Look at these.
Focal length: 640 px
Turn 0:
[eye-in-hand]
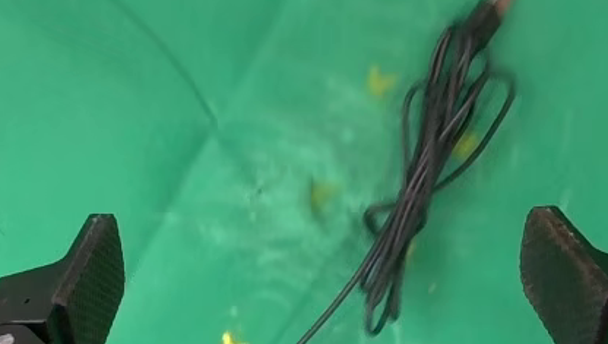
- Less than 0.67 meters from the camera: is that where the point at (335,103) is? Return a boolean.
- True
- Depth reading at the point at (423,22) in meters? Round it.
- 0.31 meters.
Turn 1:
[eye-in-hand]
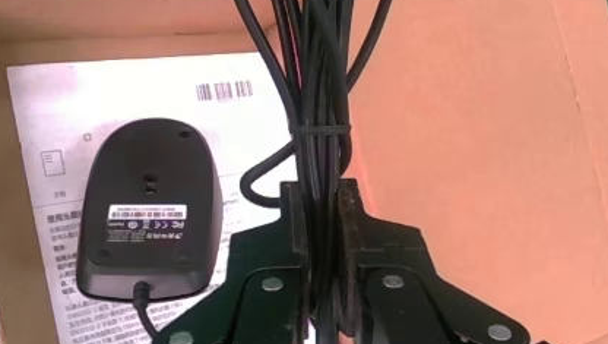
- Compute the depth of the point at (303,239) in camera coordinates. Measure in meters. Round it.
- 0.13 meters.
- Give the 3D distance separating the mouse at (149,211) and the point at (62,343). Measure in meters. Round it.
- 0.07 meters.
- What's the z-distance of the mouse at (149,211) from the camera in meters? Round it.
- 0.27 meters.
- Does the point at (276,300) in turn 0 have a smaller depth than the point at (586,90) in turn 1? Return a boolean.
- True
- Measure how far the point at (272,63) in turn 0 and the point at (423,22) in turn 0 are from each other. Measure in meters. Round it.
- 0.08 meters.
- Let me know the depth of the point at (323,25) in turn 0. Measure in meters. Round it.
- 0.29 meters.
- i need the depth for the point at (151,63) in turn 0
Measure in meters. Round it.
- 0.28 meters.
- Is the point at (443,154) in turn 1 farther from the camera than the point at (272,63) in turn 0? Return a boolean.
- True
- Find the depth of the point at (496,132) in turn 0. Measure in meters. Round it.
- 0.33 meters.
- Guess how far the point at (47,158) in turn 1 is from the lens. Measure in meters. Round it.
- 0.29 meters.
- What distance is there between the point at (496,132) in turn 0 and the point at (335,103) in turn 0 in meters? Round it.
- 0.09 meters.
